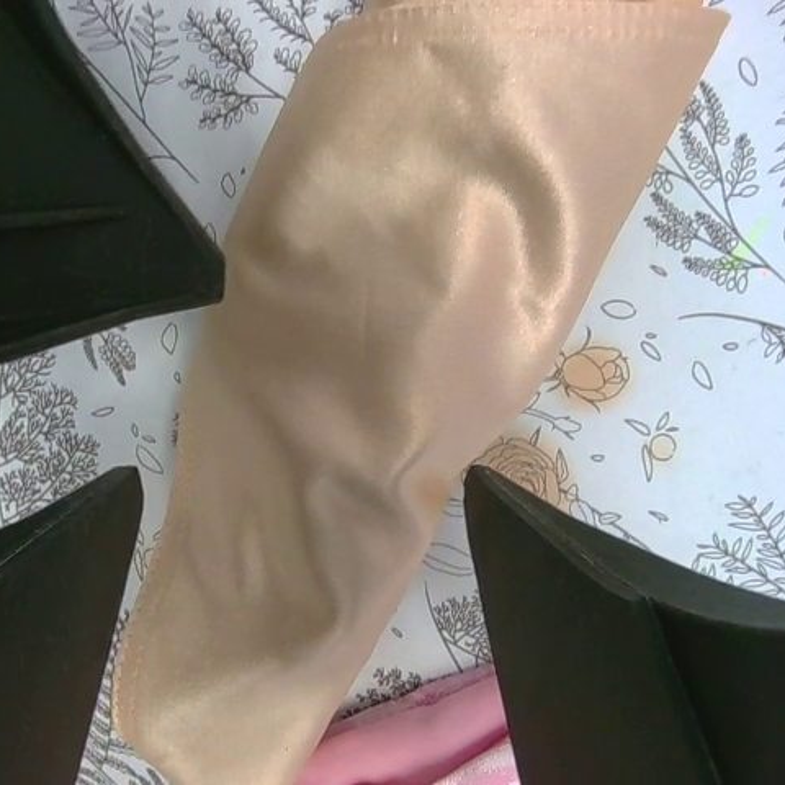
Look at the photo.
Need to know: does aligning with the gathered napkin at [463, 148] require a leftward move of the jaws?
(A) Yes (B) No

(B) No

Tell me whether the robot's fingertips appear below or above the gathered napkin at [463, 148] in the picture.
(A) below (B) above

(A) below

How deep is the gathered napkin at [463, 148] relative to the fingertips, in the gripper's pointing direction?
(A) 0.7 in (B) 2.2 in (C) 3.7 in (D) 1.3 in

(B) 2.2 in

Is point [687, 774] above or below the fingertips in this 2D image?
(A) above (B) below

(B) below

